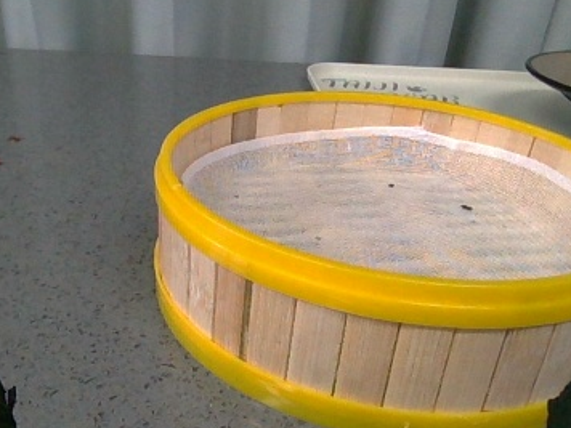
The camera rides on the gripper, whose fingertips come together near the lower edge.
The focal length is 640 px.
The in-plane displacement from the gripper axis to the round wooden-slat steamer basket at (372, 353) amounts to 4.3 cm to the right and 5.8 cm down.
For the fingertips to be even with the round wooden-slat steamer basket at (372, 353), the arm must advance 9.7 cm.
